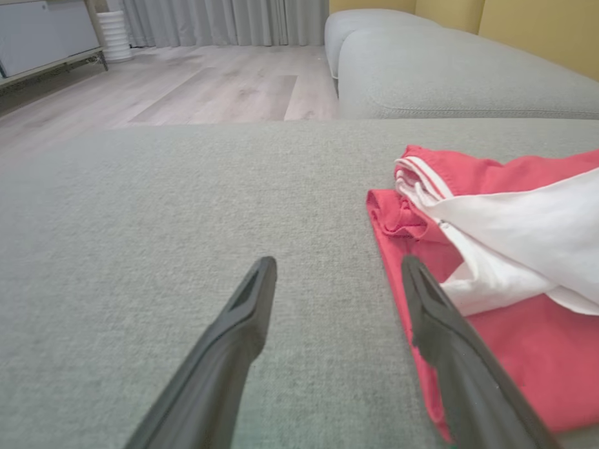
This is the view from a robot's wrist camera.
Prompt: does pixel x=463, y=38 exceed 200cm in distance from the camera
A: No
B: Yes
Response: A

Prompt: Tell me which of pixel x=233, y=19 and pixel x=390, y=122 is more distant from the lens.
A: pixel x=390, y=122
B: pixel x=233, y=19
Response: B

Prompt: What's the depth to pixel x=327, y=86?
A: 349.3cm
B: 193.1cm
Response: B

